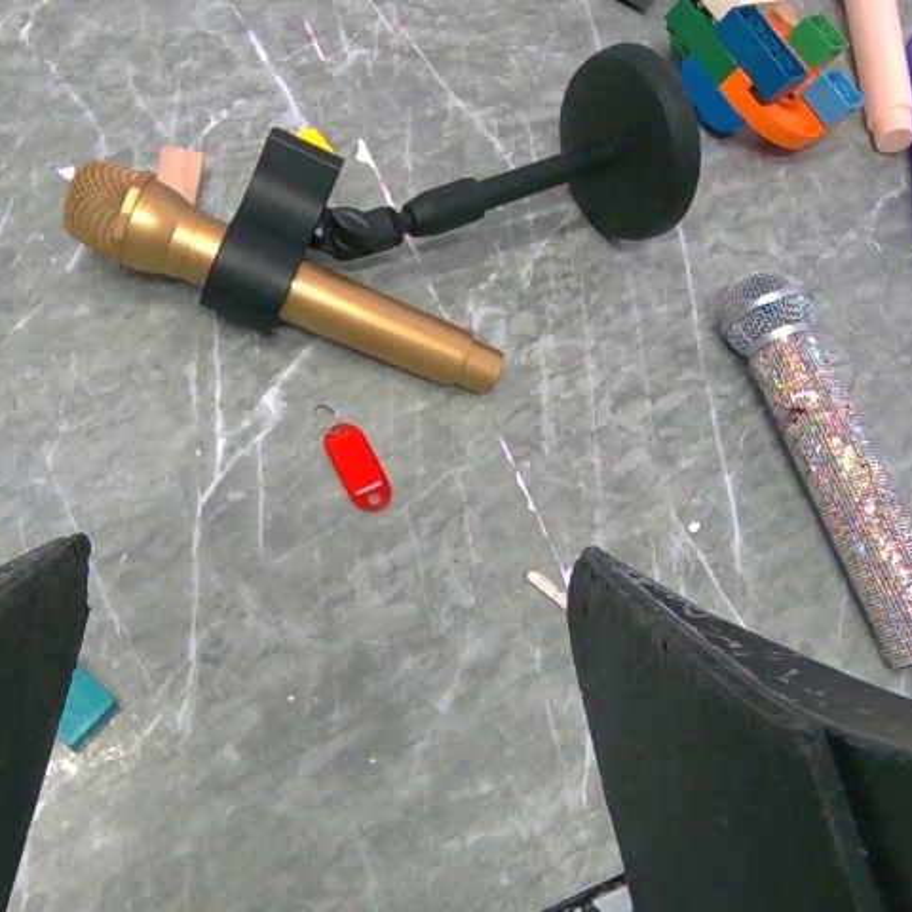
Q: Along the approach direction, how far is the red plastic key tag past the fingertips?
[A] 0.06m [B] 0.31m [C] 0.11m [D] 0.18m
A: D
